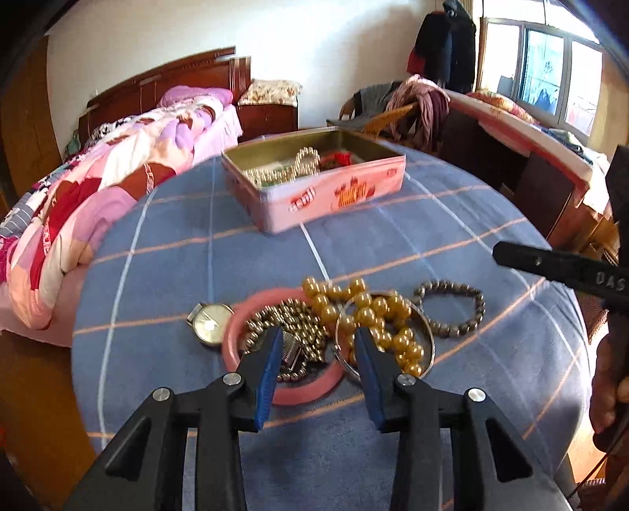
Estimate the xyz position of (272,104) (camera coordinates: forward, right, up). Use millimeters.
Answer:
(1680, -383, 1416)

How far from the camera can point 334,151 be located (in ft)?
1.20

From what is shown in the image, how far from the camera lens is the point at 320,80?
1.85 m

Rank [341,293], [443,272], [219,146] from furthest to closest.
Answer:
[219,146] > [443,272] > [341,293]

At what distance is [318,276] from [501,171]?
1767 millimetres

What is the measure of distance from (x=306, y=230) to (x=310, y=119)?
2475mm

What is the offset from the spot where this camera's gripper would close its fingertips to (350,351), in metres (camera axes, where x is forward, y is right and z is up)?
(0.003, 0.020, -0.011)

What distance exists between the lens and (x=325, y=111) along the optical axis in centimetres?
211.7

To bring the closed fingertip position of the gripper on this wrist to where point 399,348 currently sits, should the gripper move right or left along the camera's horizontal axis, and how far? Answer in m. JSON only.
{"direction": "right", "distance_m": 0.049}

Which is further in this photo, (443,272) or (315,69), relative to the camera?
(315,69)

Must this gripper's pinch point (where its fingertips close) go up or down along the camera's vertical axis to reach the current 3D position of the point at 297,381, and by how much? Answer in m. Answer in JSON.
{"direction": "down", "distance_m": 0.029}

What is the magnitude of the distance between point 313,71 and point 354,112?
1.04 meters

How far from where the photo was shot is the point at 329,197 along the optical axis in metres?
0.24

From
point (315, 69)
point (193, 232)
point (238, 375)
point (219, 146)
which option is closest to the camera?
point (238, 375)

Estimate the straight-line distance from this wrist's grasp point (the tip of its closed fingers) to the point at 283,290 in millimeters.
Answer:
45

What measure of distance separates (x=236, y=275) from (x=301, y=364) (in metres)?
0.10

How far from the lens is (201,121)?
3.308ft

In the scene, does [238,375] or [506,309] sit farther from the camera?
[506,309]

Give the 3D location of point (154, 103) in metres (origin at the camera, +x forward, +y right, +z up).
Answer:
(1.460, -1.525, 1.577)

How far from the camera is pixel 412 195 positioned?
0.28 metres

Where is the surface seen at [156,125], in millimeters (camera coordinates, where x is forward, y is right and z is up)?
(678, -648, 588)

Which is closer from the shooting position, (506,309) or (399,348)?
(399,348)

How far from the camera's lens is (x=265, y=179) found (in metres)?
0.26

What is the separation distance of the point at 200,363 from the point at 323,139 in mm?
356

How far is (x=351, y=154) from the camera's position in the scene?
35.4 cm

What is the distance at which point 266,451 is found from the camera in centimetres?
9.8

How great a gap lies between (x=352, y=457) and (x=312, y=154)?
0.30 meters
